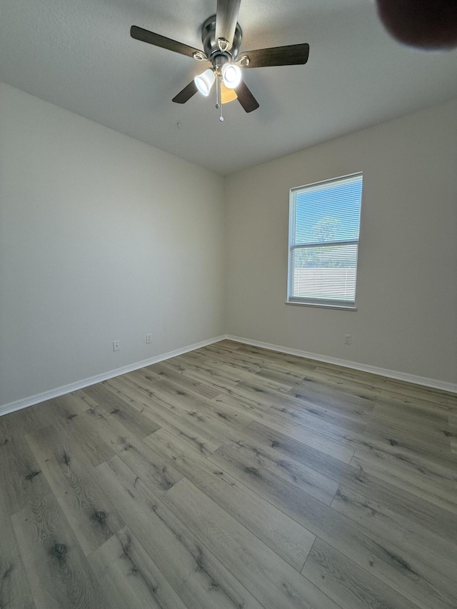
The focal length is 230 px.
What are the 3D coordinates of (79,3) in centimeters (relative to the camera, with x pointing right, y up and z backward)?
(-87, 177, -135)

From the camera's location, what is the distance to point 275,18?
145 centimetres

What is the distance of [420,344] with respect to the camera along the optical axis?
2449 mm

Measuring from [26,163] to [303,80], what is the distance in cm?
248

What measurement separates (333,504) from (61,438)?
73.6 inches

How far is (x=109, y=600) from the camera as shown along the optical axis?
2.80ft

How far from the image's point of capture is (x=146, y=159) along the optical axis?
2.86 m

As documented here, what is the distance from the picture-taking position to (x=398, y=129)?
2.39 m

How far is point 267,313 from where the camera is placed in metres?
3.65

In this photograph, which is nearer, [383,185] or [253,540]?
[253,540]

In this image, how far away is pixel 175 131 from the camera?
2590 millimetres

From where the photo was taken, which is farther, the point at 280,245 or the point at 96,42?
the point at 280,245

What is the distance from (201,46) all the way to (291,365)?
10.3 ft

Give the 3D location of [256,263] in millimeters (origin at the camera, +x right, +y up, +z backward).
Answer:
(452, 664, -3697)

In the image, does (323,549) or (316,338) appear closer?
(323,549)

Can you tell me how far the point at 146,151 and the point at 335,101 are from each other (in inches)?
83.9

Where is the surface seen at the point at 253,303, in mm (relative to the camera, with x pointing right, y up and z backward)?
(418, 24, -3803)

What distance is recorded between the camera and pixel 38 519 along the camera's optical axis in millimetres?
1148

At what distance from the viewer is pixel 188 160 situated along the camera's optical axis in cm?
335

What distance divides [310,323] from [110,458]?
8.77 ft

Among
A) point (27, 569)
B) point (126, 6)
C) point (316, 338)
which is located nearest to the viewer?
point (27, 569)

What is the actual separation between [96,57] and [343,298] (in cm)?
326

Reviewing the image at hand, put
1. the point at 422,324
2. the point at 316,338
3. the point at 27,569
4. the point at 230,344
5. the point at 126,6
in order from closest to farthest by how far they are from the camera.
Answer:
the point at 27,569, the point at 126,6, the point at 422,324, the point at 316,338, the point at 230,344
